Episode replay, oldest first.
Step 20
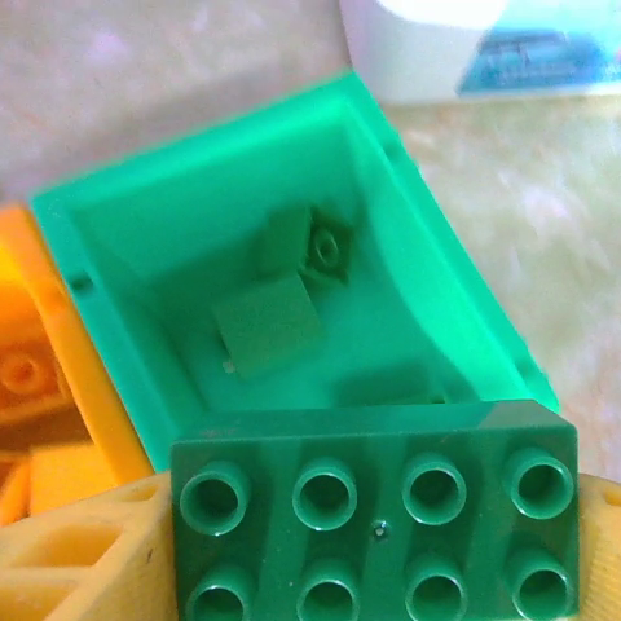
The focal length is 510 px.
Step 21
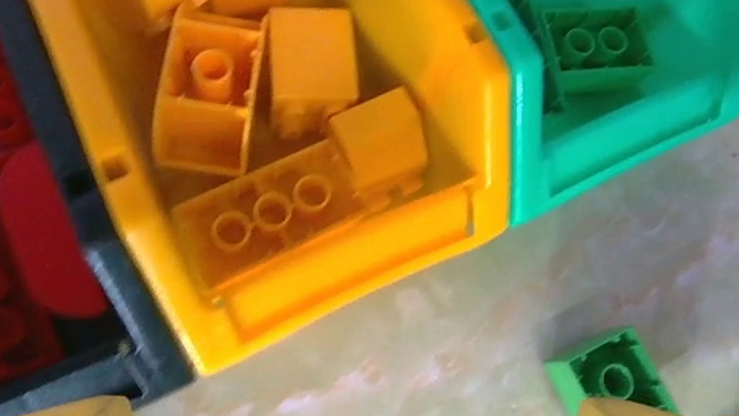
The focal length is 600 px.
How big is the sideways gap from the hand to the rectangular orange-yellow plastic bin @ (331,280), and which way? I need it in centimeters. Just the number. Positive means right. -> -0.8
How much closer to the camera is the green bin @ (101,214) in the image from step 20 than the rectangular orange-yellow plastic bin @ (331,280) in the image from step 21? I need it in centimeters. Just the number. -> 2.8
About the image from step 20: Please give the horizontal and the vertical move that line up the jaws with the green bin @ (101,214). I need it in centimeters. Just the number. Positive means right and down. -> (-9.5, -1.7)
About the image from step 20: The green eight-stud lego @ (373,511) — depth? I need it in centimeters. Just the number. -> 7.4
